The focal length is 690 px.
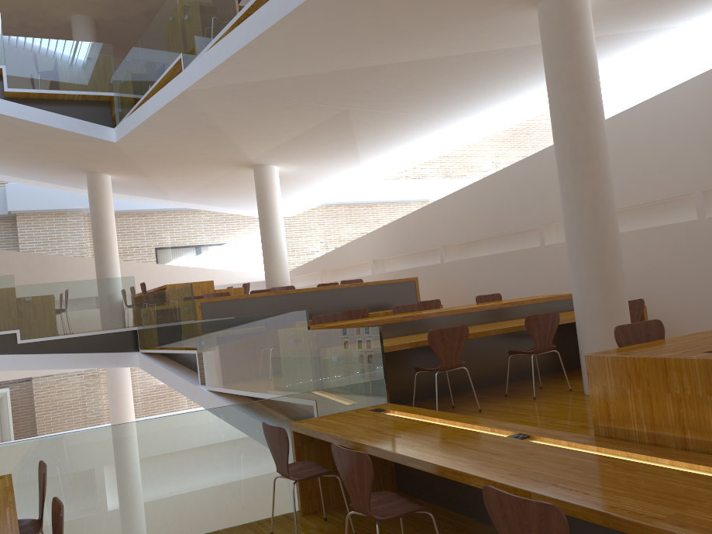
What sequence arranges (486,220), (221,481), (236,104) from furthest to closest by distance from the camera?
1. (486,220)
2. (236,104)
3. (221,481)

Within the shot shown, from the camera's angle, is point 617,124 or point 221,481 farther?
point 617,124

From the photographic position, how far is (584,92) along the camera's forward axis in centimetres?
550

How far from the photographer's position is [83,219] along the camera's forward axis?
14.6 m

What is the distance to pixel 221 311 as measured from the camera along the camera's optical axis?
841 cm

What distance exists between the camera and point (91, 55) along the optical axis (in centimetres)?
1048

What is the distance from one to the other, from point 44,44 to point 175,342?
16.3 ft

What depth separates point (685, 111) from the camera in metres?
6.68

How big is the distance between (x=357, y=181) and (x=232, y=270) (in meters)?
4.37

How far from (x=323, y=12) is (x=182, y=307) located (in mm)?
4336

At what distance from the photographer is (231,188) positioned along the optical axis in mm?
13860

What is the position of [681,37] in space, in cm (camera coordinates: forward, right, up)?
(680, 323, 228)

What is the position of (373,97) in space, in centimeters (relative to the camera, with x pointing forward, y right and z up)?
(830, 22, 204)

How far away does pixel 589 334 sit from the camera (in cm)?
550

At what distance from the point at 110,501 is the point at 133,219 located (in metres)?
11.7

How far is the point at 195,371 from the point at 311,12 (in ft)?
16.9

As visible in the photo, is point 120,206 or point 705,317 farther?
point 120,206

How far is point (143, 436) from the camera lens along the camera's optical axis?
167 inches

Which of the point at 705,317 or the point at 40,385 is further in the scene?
the point at 40,385

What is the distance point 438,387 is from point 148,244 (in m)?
10.5

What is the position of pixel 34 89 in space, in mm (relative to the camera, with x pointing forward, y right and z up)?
(10062, -4660, 2571)

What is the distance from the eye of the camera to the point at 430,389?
6.30 m

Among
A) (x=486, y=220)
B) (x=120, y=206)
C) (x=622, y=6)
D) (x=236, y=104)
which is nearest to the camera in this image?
(x=622, y=6)
